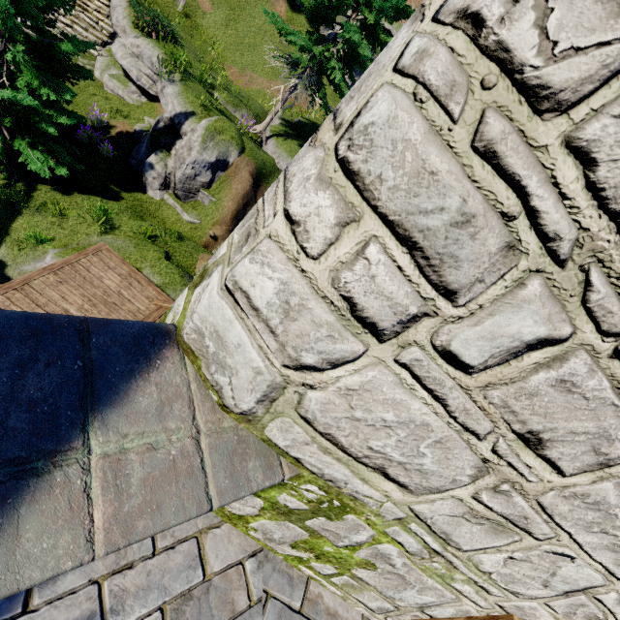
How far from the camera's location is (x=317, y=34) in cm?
1148

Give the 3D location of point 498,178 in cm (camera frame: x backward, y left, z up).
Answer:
(-89, -54, 37)

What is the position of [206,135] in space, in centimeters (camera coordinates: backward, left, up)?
(-1054, 351, 594)

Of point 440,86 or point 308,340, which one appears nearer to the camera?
point 440,86

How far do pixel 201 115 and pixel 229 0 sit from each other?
12965 mm

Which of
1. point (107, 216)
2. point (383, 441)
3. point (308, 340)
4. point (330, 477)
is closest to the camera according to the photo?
point (308, 340)

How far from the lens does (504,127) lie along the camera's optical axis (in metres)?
0.85

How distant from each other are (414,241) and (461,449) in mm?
1027

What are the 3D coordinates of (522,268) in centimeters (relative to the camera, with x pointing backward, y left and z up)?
(-97, -67, 13)

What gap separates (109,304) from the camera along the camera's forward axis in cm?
693

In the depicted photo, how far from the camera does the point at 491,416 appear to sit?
1.29 metres

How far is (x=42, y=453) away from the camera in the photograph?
1.08 metres

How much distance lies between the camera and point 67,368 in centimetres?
127

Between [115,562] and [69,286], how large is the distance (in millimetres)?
6454

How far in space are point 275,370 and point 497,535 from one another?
1560mm

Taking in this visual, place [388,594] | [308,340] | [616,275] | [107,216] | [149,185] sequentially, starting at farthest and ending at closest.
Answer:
1. [149,185]
2. [107,216]
3. [388,594]
4. [308,340]
5. [616,275]

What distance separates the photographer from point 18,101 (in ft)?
24.5

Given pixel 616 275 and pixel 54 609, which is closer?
pixel 616 275

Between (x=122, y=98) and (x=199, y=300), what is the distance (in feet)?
50.9

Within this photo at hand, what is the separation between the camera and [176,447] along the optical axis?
140 centimetres

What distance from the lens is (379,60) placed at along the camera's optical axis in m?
1.21

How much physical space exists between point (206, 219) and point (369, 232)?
458 inches

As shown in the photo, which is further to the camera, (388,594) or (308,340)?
(388,594)
